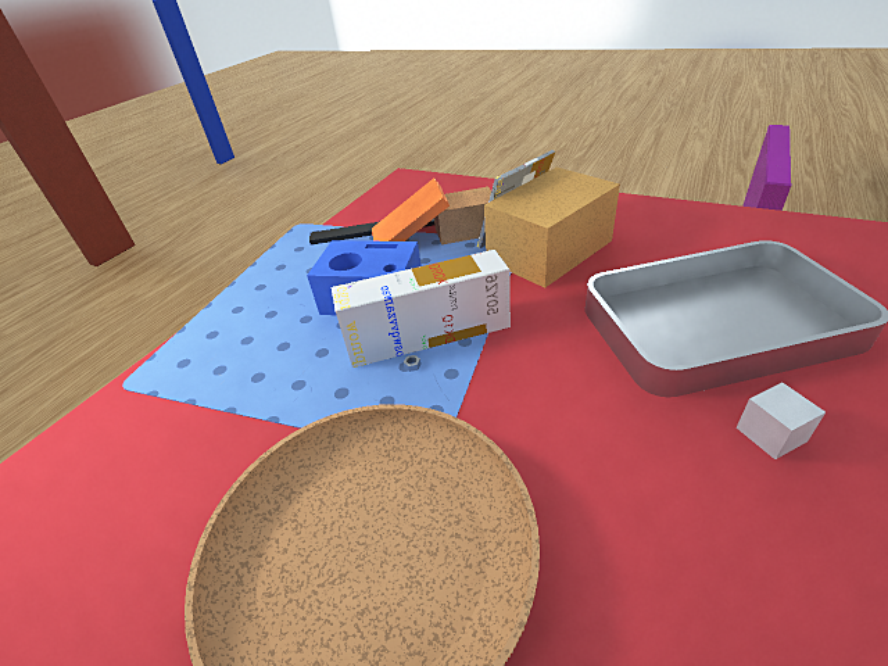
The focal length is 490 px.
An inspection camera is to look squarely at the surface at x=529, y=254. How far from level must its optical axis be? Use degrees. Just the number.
0

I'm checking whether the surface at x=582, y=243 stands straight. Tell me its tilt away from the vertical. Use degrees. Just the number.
0

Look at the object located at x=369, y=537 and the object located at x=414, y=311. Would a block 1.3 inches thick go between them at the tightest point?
Yes.

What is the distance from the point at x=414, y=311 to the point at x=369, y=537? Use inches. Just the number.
7.1

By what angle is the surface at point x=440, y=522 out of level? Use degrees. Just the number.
0

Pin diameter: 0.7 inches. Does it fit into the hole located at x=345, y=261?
Yes.

